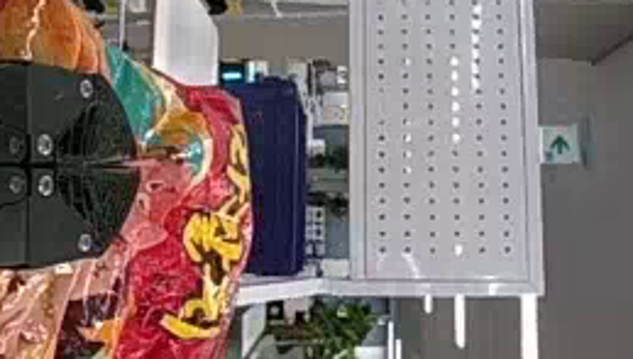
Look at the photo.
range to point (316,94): 8544 millimetres.
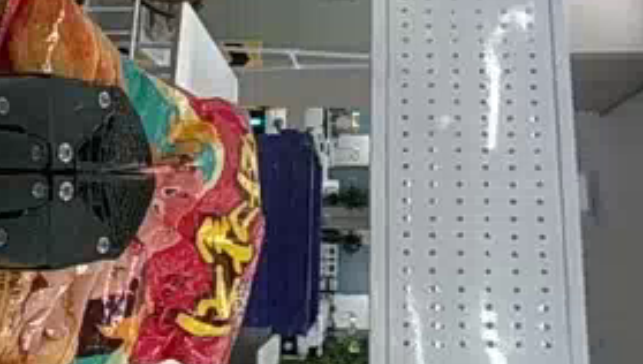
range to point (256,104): 2916 millimetres.
